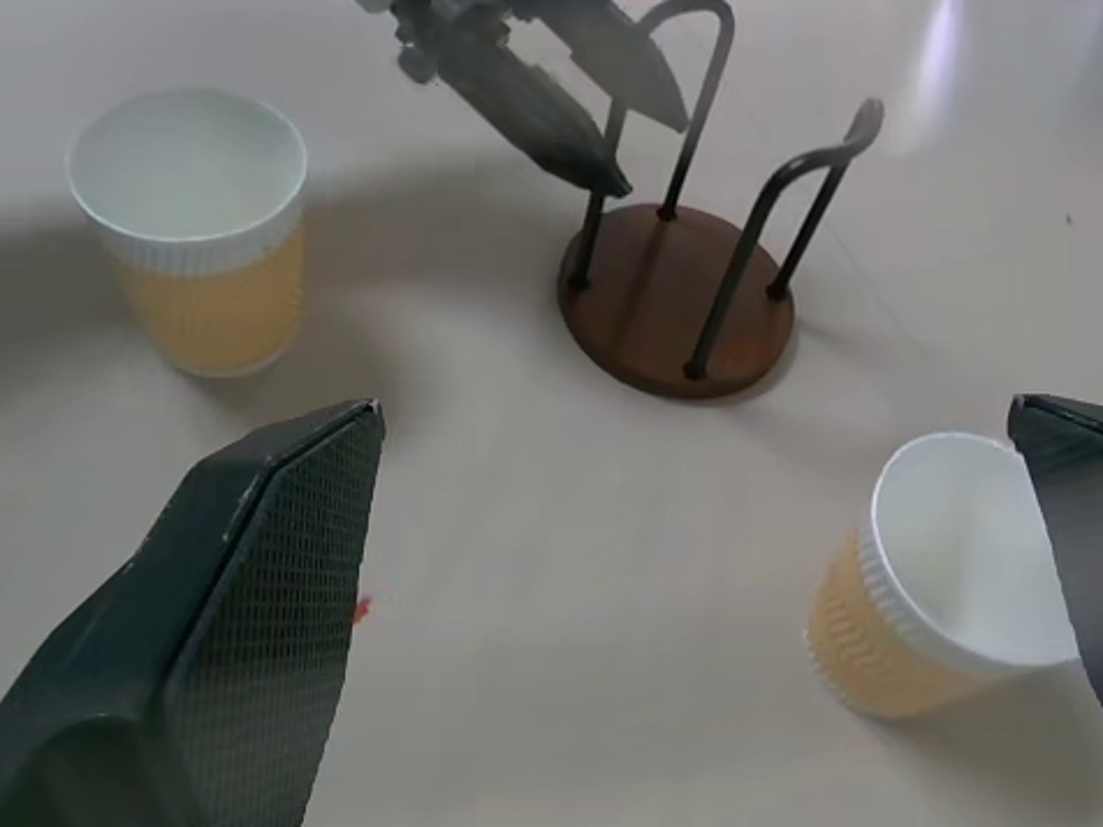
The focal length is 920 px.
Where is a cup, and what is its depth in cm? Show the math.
Position in the image: (188, 179)
Opposite edges: (149, 95), (284, 348)
Size in pixels = sqrt((284 - 149)^2 + (348 - 95)^2) = 287 px
Actual size ≈ 10.0 cm
Distance from the camera = focal length * actual size / size in pixels = 920 * 10.0 / 287 = 32.1 cm
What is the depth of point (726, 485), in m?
0.36
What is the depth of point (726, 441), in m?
0.37
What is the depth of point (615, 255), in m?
0.41
